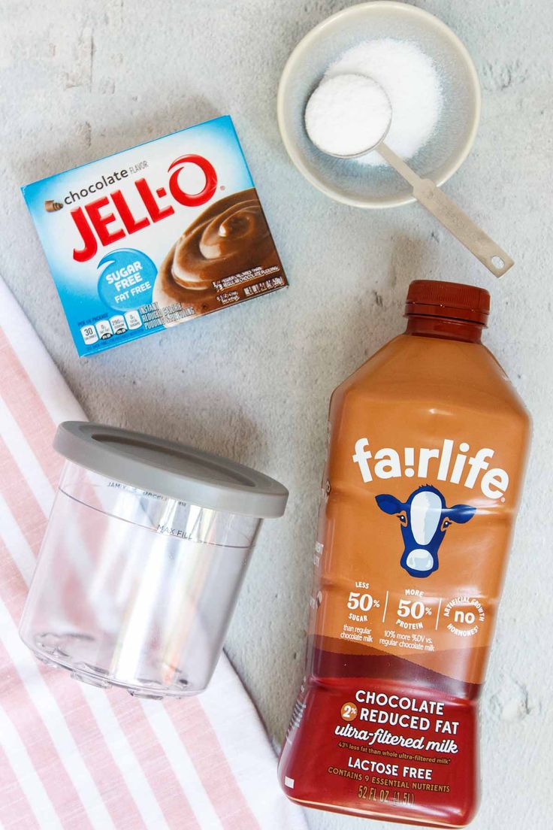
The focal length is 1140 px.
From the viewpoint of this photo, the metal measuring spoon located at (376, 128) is 501 mm away.
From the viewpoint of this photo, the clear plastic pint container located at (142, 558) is 478 mm away.
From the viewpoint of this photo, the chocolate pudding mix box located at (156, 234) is 516 mm away.
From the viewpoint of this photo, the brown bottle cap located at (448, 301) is 477 mm away.
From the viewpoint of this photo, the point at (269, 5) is 527 mm away.
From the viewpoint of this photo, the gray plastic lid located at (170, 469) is 449 mm away.
